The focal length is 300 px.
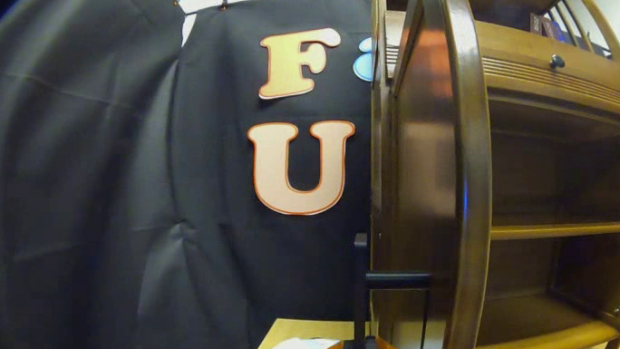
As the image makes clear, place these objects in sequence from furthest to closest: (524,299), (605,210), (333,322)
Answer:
(333,322) → (524,299) → (605,210)

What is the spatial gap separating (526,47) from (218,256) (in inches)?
39.75

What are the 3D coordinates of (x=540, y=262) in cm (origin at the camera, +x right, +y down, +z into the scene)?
(65.1, 26.9, 59.5)

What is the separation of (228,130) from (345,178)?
434mm

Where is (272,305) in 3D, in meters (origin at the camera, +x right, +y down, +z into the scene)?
(-0.144, 0.498, 0.889)

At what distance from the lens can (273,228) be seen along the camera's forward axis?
90.1 cm

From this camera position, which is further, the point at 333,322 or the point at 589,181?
the point at 333,322

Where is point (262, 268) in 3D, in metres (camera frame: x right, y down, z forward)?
(-0.165, 0.345, 0.900)

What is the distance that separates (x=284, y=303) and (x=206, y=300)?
0.884ft

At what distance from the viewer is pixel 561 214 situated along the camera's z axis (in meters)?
0.579

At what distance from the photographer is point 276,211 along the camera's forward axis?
90.1 centimetres

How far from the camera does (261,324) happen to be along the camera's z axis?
0.889 meters

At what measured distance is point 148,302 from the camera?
0.694m

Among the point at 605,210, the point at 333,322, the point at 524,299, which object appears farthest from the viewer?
the point at 333,322

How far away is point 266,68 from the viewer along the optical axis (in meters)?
0.955

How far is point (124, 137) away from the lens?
72.4cm

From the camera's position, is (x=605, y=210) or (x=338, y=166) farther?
(x=338, y=166)

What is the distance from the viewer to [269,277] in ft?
2.935

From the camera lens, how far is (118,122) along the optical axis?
699 millimetres

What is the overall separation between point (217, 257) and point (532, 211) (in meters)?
0.976

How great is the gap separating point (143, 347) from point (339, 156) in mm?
910

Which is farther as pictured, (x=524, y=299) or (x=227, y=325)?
(x=227, y=325)

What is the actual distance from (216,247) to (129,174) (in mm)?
392
